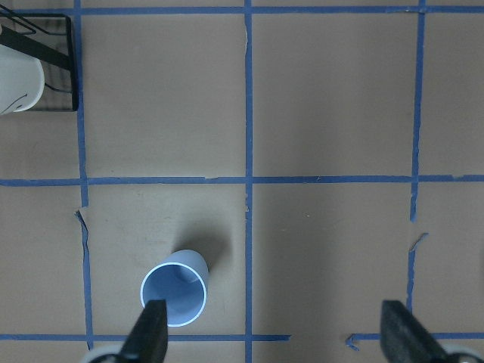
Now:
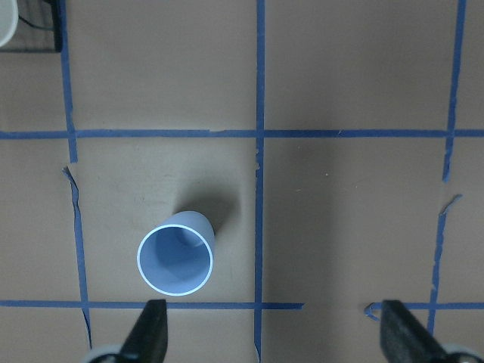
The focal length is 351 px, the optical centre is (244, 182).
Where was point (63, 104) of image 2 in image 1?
[78, 156]
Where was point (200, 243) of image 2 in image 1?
[196, 279]
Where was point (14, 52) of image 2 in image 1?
[37, 111]
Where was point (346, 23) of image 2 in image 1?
[321, 88]
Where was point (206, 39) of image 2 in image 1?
[202, 101]
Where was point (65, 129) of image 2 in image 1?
[78, 177]
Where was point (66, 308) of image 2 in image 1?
[72, 340]
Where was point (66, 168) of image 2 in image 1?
[77, 211]
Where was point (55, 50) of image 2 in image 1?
[72, 109]
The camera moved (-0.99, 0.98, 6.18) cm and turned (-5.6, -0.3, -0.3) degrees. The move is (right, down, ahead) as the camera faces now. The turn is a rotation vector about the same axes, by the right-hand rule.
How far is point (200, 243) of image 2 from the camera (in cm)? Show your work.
Match in image 1: (196, 279)
Lens distortion: small
Without the rotation = (196, 279) rotated by (5.6, 0.3, 0.3) degrees = (198, 243)
Parallax in x = 198 − 200 = -2 px, too small to triangulate
Estimated depth ≈ 47.4 cm
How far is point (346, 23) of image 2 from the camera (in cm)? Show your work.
Match in image 1: (321, 88)
Lens distortion: small
Without the rotation = (321, 88) rotated by (5.6, 0.3, 0.3) degrees = (326, 50)
Parallax in y = 50 − 23 = 27 px
Pixels from centre = 50 − 182 = -132 px
Depth = (focal length × move down − pixels from centre × move ahead) / parallax = (351 × 0.98 − (-132) × 6.18) / 27 = (343.98 − (-815.76)) / 27 = 1159.74 / 27 = 43.0 cm
